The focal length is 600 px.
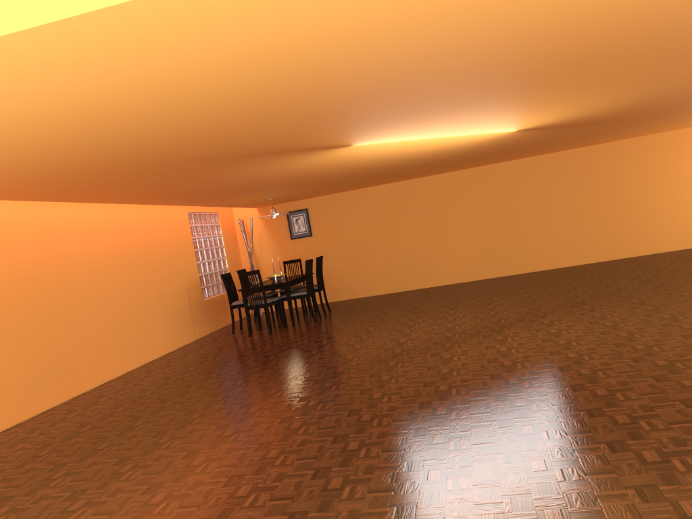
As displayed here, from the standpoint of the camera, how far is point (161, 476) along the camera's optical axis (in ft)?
9.84

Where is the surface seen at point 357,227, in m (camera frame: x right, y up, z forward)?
(0.18, 0.51, 9.55)

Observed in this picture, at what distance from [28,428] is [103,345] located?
1.52 meters

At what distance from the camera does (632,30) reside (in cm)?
267

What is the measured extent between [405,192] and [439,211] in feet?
1.99

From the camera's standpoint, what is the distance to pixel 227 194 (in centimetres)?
684

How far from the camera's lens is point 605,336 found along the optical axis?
14.2 feet

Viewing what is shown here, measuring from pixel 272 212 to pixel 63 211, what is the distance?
319 cm

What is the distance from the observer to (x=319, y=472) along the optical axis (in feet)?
8.87

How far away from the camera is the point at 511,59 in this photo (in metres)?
2.82

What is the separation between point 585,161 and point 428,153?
384 centimetres

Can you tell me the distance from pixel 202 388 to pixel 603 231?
6.54 m

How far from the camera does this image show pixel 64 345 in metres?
5.43

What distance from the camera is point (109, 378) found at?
19.7 feet

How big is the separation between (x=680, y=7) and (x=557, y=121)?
117 inches

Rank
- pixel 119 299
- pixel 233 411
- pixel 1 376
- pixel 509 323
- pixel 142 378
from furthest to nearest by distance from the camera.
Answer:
pixel 119 299 → pixel 142 378 → pixel 509 323 → pixel 1 376 → pixel 233 411

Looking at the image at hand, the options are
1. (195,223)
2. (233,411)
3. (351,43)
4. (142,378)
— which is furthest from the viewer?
(195,223)

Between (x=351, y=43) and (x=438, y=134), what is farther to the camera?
(x=438, y=134)

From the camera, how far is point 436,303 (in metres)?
7.53

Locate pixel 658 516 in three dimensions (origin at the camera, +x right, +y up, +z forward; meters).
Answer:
(0.98, -0.81, 1.88)

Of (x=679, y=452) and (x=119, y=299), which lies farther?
(x=119, y=299)

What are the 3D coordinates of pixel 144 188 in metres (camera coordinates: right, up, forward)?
(-1.72, 0.60, 5.12)

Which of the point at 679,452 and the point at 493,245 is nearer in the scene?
the point at 679,452
